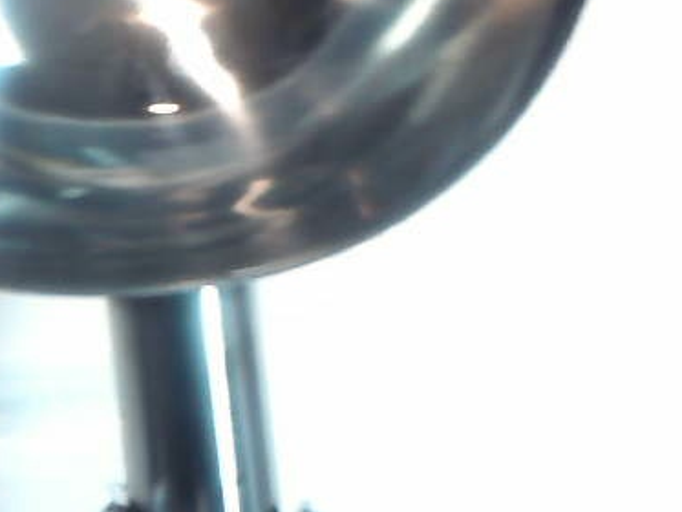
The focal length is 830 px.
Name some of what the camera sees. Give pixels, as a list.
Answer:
- handle (192, 445)

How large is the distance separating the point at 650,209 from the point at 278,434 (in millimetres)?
94

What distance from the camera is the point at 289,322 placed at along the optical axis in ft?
0.55

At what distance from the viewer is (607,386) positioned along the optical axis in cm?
19.6

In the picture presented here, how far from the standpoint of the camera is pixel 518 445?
19.2cm

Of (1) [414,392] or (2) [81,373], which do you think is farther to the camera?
(1) [414,392]

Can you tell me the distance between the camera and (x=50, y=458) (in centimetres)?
15.9

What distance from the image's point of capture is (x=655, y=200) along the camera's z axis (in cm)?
18.7

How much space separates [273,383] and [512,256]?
56 millimetres

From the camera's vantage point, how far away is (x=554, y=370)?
7.46 inches

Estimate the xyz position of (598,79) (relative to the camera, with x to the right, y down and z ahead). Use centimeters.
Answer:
(5.3, -3.6, 17.4)

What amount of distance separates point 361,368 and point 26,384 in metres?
0.07

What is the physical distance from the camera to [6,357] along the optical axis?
150 millimetres

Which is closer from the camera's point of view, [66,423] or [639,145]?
[66,423]

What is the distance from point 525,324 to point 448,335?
18mm

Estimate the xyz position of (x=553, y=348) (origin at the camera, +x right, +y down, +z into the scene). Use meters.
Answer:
(0.046, 0.020, 0.187)

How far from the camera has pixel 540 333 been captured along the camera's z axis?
0.18 meters
